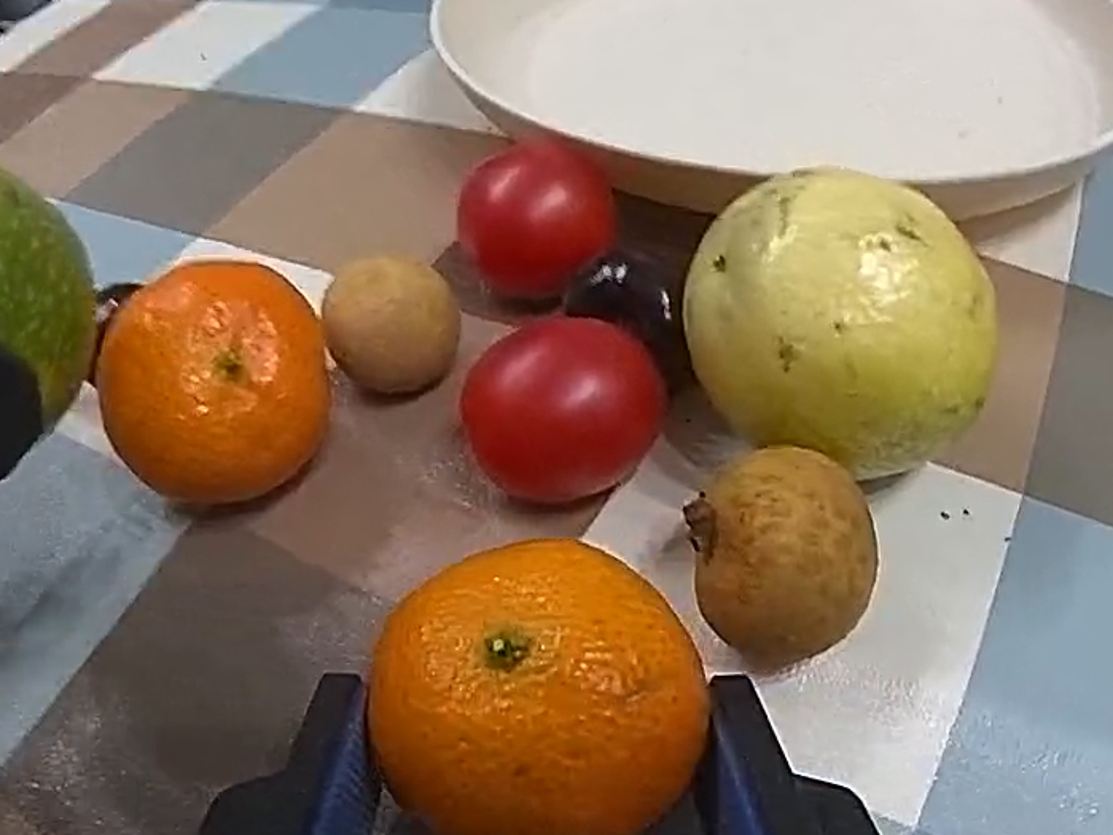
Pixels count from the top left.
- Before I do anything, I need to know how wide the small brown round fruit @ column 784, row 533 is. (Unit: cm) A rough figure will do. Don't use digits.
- Three centimetres.
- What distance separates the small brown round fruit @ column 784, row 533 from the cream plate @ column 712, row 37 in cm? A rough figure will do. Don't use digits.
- Twenty-three centimetres.
